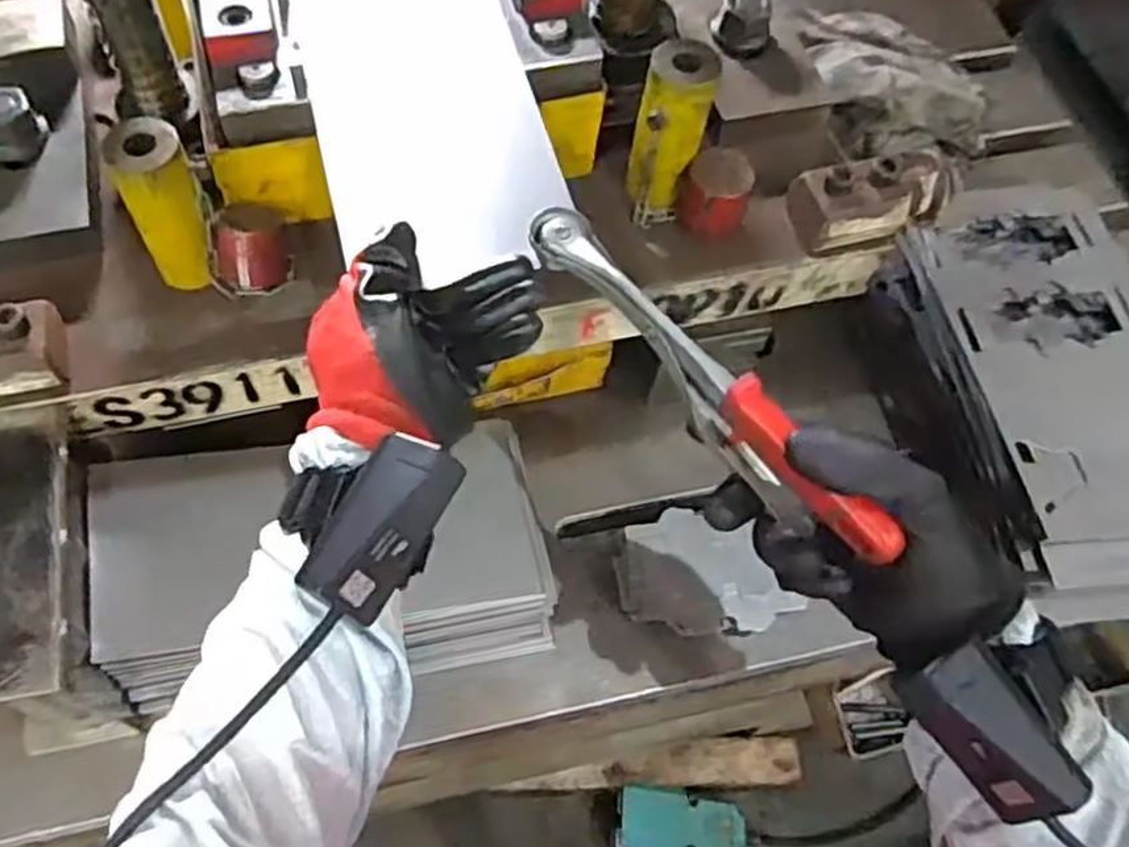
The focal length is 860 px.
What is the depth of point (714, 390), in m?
0.377
